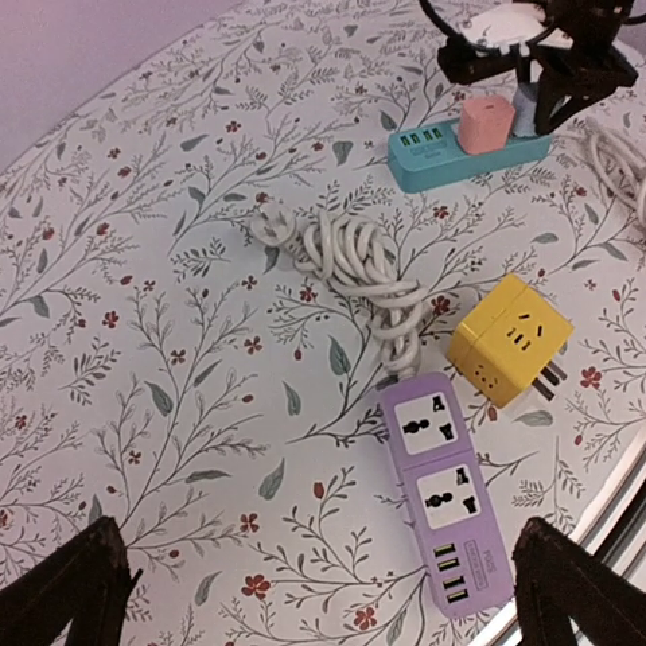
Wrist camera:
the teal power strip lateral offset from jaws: 9.1 cm to the right
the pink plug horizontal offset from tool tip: 13.6 cm to the right
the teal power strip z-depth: 36.8 cm
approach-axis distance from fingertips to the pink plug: 30.7 cm
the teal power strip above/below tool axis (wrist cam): 5.2 cm up
